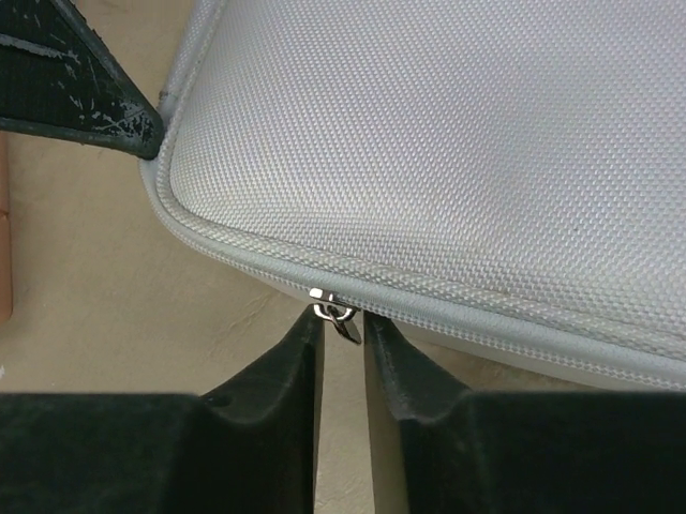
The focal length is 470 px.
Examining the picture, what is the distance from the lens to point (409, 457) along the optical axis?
5.0 cm

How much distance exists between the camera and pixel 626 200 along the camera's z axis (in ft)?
0.329

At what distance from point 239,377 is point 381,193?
2.22 inches

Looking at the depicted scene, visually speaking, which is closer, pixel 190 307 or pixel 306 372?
pixel 306 372

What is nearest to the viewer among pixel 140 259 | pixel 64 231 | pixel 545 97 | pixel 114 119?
pixel 545 97

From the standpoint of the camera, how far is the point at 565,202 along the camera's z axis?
10.4 centimetres

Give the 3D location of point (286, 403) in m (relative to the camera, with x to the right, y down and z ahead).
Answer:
(-0.009, 0.023, 0.072)

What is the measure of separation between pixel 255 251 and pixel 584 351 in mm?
82

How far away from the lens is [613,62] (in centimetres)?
11.2

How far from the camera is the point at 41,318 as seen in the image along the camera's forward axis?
0.853 feet

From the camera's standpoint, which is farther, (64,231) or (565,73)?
(64,231)

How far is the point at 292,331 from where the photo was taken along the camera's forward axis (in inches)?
4.63

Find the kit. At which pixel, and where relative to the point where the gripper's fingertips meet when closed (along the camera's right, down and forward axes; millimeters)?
[528,139], offset (45, -46, -38)

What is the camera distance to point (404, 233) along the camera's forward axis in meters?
0.112

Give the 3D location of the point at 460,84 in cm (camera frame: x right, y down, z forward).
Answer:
(3.1, -4.5, 12.2)

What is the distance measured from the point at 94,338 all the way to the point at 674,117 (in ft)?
0.860

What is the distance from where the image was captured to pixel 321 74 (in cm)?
13.5

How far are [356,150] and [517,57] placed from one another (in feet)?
0.157
